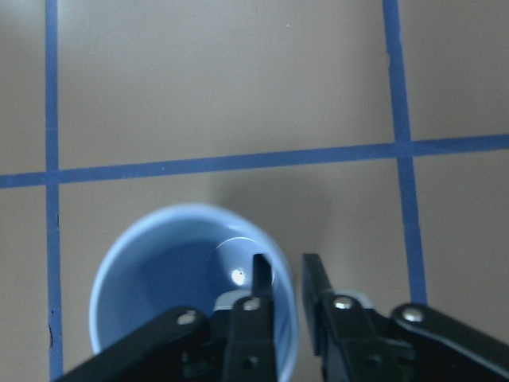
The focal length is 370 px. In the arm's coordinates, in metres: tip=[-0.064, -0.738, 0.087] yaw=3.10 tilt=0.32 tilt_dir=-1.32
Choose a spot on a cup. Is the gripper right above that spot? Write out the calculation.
Cup: pixel (186, 254)
Spot straight below the gripper: (287, 279)
Offset right in the picture ≈ -0.059 m
Offset up in the picture ≈ 0.008 m
Picture right, in the arm's axes = (cos(yaw), sin(yaw)) = (cos(3.10), sin(3.10)) = (-0.999, 0.042)
Picture up, in the arm's axes = (-sin(yaw), cos(yaw)) = (-0.042, -0.999)
Move = offset right * picture right + offset up * picture up = -0.059 * (-0.999, 0.042) + 0.008 * (-0.042, -0.999) = (0.059, -0.010) m
New position = tip + move = (-0.064, -0.738) + (0.059, -0.010) = (-0.005, -0.748) m
Length of the move = sqrt(0.059^2 + (-0.010)^2) = 0.060 m
Lined up (within 0.02 m)? 0.060 >= 0.02, so no
